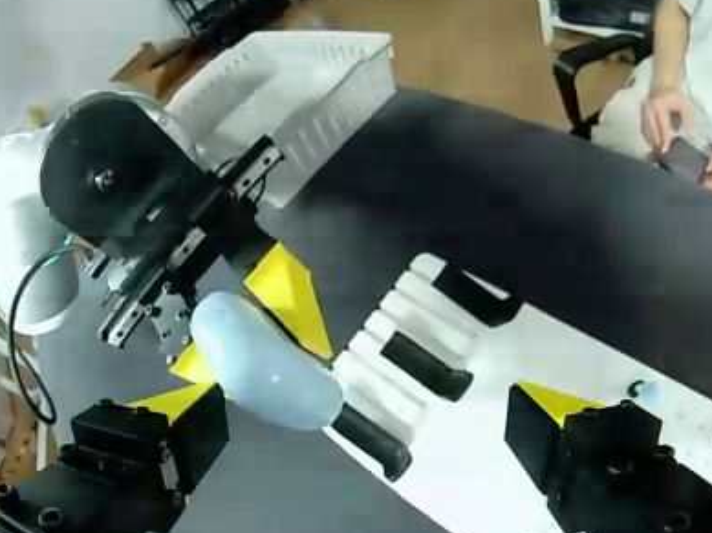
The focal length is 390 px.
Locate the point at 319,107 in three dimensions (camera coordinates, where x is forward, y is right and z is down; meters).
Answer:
(0.386, -0.040, -0.168)

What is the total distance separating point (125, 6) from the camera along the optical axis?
292.8 cm

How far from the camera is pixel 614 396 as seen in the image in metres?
0.202

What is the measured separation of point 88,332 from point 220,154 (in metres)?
0.330

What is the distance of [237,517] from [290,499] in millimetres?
56

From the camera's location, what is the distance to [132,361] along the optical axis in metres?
0.392

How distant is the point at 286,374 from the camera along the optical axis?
10.9 cm

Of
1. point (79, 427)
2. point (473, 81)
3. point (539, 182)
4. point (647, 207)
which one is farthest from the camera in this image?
point (473, 81)

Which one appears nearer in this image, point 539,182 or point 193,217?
point 193,217

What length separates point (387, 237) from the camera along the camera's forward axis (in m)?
0.347

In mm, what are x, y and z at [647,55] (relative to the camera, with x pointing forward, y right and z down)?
(599, 658, -480)

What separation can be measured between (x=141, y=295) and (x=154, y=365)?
261 mm

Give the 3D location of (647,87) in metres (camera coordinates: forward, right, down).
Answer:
(0.535, 0.561, -0.347)

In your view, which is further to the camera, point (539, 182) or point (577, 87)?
point (577, 87)

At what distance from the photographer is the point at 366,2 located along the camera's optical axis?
2.595m

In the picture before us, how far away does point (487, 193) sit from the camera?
1.085 feet

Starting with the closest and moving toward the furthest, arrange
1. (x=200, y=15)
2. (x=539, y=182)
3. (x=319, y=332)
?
(x=319, y=332) → (x=539, y=182) → (x=200, y=15)

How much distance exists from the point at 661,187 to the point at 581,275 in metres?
0.127

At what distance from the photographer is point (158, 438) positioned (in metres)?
0.066

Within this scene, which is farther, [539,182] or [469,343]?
[539,182]

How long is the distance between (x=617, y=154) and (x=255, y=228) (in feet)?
1.089

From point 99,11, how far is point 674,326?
4.788 m

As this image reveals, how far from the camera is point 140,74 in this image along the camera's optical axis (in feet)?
9.089
